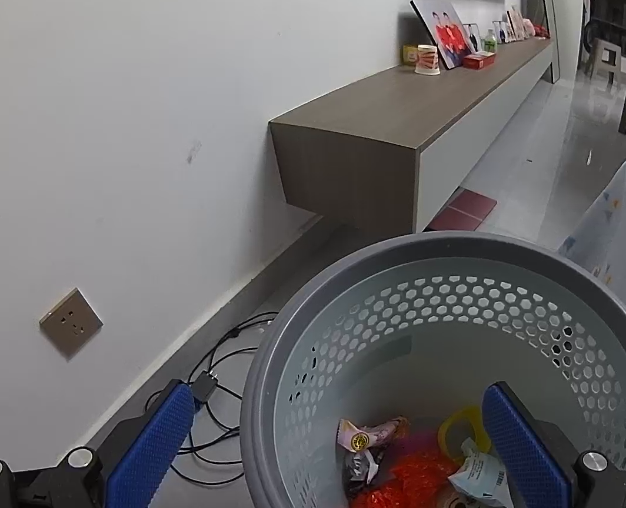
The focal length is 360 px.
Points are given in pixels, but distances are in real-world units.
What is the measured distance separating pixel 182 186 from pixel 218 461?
0.496 m

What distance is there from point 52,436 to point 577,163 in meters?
1.949

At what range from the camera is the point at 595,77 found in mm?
2574

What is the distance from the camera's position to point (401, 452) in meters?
0.330

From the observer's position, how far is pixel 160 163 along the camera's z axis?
0.544 metres

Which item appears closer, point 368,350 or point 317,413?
point 317,413

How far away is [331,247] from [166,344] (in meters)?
0.492

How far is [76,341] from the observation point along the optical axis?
1.603 ft

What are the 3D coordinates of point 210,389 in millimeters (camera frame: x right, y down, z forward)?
(-209, 267, 669)

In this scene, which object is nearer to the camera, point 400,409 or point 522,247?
point 522,247

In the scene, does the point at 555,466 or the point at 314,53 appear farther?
the point at 314,53

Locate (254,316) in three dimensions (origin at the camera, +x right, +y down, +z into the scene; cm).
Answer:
(-13.6, 14.2, 82.2)

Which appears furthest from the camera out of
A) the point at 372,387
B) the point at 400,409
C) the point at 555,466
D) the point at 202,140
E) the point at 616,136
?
the point at 616,136

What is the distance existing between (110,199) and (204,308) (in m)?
0.315

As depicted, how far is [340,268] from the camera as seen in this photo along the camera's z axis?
9.71 inches

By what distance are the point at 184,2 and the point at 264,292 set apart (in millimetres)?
640

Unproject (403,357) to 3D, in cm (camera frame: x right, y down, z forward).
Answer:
(8.5, 9.8, 32.6)

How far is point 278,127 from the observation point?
0.688 meters

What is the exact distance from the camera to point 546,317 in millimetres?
244

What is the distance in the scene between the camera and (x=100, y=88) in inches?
16.48

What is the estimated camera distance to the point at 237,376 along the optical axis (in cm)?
70.3

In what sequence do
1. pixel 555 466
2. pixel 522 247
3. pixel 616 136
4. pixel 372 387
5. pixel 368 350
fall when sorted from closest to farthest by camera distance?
pixel 555 466
pixel 522 247
pixel 368 350
pixel 372 387
pixel 616 136

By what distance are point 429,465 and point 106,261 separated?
53.5 cm
